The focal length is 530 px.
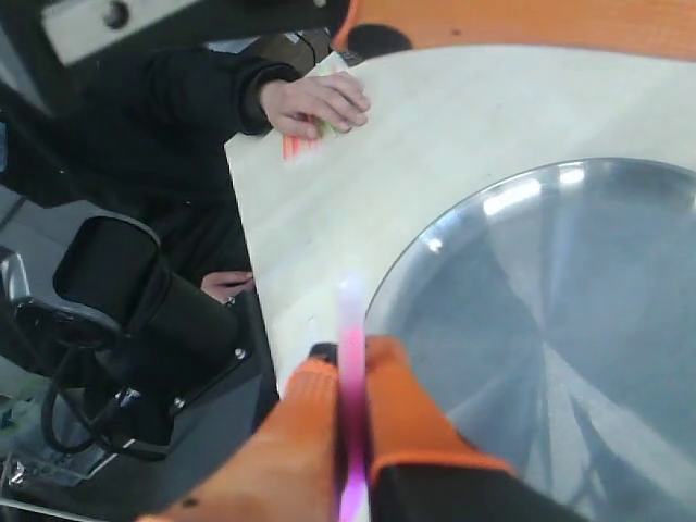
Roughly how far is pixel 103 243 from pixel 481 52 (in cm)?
43.4

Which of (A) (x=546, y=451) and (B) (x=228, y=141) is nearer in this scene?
(A) (x=546, y=451)

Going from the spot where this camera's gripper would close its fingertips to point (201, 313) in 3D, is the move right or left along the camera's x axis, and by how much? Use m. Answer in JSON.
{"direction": "left", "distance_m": 0.136}

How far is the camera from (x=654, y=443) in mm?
264

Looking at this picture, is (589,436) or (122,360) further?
(122,360)

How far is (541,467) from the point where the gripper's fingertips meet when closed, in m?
0.21

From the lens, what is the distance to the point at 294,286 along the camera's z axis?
0.53 m

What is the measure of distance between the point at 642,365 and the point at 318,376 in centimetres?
25.5

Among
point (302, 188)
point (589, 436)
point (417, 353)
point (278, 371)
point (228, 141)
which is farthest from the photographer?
point (228, 141)

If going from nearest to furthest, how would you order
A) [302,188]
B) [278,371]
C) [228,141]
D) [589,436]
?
[589,436], [278,371], [302,188], [228,141]

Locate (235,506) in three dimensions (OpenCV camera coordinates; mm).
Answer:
(-13, 30, 61)

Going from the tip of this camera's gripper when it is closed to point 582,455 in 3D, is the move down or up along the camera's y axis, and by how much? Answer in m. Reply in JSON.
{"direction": "down", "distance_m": 0.079}

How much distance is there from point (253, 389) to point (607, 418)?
0.29 m

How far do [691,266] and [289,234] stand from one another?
39.4 centimetres

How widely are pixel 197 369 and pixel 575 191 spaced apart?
0.36 metres

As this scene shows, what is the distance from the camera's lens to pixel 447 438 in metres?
0.08

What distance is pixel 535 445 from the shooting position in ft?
0.97

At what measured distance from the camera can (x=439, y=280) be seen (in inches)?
16.07

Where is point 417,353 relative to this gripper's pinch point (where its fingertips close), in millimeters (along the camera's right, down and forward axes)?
(48, 49, 260)

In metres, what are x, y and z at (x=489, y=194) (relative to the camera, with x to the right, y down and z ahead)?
(0.111, -0.034, 0.417)

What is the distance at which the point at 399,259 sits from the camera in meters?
0.43

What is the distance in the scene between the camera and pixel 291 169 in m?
0.70

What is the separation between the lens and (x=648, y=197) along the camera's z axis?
1.116 ft

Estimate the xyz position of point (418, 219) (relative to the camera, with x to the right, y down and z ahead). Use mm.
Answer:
(65, -17, 484)

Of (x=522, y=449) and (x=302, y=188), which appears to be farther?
(x=302, y=188)

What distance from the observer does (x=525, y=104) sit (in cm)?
49.4
